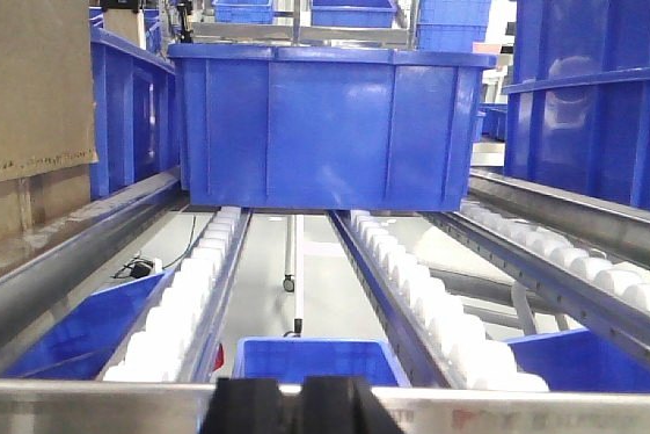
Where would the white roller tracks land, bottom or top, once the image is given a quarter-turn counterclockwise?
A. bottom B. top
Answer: A
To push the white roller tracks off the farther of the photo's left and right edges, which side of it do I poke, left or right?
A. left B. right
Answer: A
